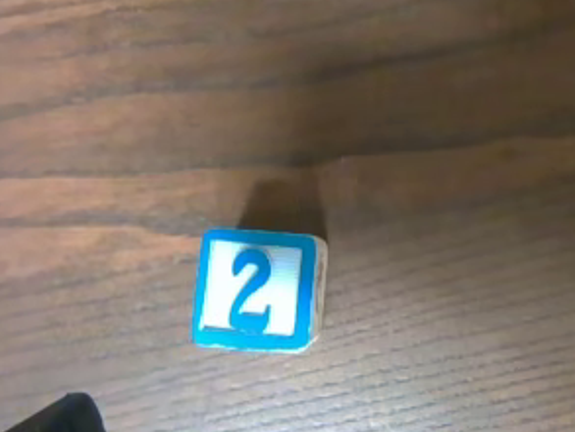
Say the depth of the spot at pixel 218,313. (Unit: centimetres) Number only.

16.9

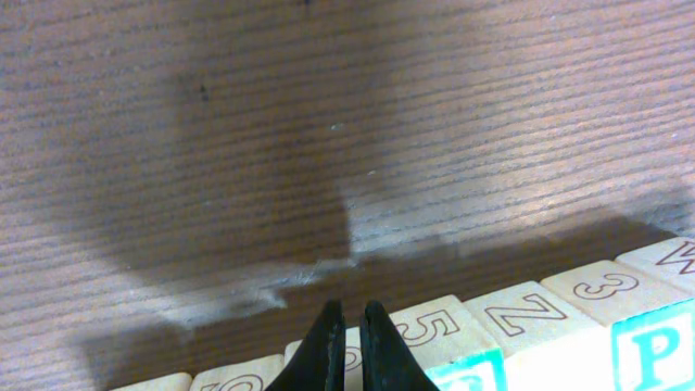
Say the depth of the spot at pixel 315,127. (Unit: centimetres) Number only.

10.4

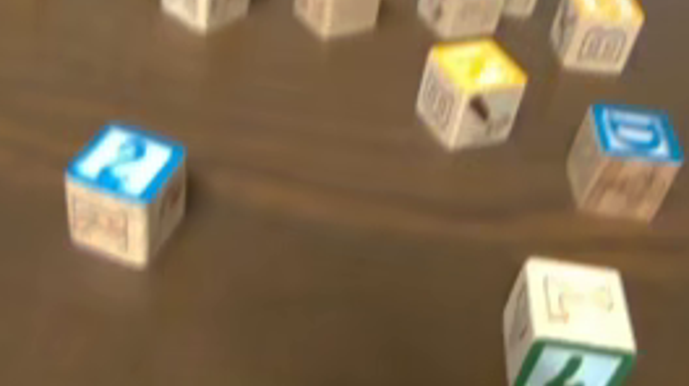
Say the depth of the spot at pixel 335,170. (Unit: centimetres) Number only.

33.1

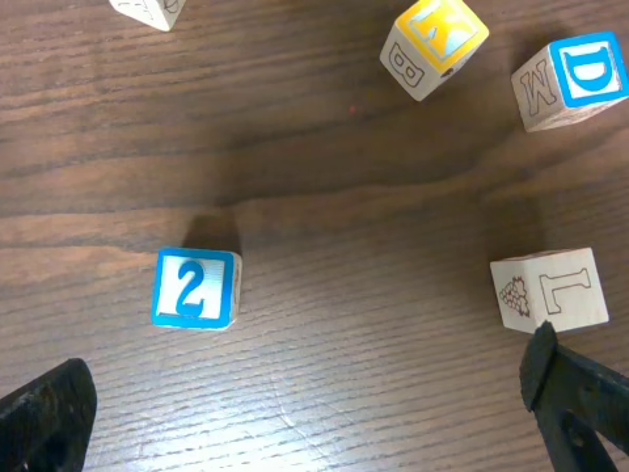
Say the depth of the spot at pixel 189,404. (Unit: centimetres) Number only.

18.5

